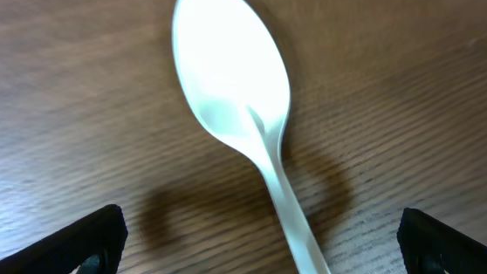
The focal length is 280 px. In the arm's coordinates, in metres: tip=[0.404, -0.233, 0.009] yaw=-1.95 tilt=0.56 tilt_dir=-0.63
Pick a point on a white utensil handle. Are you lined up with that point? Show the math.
White utensil handle: pixel (278, 183)
Where the gripper would land: (255, 210)
Gap right in the image ≈ 0.007 m
Gap up in the image ≈ 0.012 m
Image right, in the arm's axes = (cos(yaw), sin(yaw)) = (cos(-1.95), sin(-1.95)) = (-0.370, -0.929)
Image up, in the arm's axes = (-sin(yaw), cos(yaw)) = (0.929, -0.370)
Move = gap right * image right + gap up * image up = 0.007 * (-0.370, -0.929) + 0.012 * (0.929, -0.370) = (0.009, -0.011) m
New position = tip + move = (0.404, -0.233) + (0.009, -0.011) = (0.413, -0.244) m
Distance to move = sqrt(0.009^2 + (-0.011)^2) = 0.014 m
Lined up (within 0.02 m)? 0.014 < 0.02, so yes
